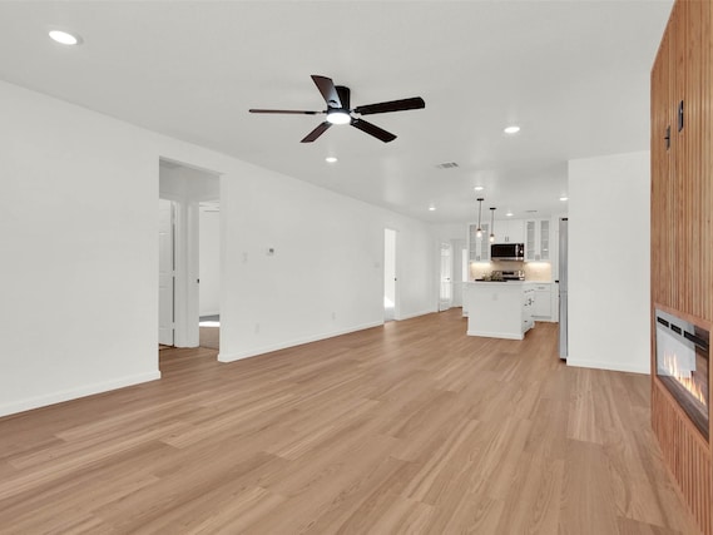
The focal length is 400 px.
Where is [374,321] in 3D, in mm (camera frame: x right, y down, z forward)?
(376, 1157, 8489)

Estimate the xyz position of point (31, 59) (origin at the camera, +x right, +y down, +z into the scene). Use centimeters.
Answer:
(-232, -148, 284)

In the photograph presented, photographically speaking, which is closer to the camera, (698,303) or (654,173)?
(698,303)

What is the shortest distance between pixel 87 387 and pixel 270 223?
299cm

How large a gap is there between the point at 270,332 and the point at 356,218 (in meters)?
3.16

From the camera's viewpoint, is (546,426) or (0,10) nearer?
(0,10)

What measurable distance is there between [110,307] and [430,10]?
12.2ft

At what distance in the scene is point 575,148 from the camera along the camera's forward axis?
4621 mm

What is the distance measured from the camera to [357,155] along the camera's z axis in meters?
5.02

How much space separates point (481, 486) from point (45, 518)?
85.3 inches

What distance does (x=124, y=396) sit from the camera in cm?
368

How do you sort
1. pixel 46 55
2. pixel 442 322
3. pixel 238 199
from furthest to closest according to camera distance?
pixel 442 322 → pixel 238 199 → pixel 46 55

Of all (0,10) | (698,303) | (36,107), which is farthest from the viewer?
(36,107)

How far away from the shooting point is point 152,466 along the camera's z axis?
2.37 meters

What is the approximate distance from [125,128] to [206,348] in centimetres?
324

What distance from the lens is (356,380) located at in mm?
4242

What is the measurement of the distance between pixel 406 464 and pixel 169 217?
17.3 feet

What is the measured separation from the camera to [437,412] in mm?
3268

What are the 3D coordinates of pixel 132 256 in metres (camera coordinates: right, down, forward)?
(-2.29, -0.11, 4.06)

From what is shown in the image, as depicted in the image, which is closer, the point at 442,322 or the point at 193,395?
the point at 193,395

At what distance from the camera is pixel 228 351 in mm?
5099

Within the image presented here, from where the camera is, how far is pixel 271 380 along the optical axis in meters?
4.23

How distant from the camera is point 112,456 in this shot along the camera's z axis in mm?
2504
